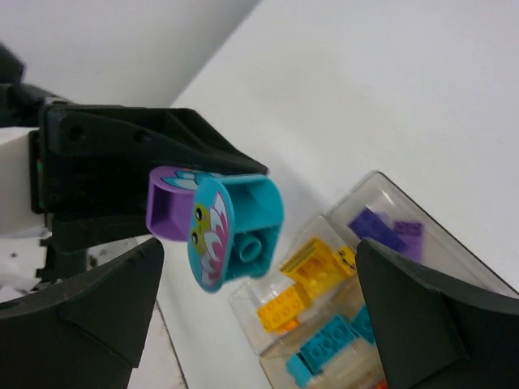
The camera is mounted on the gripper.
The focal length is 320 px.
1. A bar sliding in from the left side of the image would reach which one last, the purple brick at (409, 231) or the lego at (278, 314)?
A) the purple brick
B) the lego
A) the purple brick
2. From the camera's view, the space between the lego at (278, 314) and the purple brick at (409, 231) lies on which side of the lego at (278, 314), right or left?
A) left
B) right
B) right
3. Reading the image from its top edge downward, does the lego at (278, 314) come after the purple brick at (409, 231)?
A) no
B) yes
B) yes
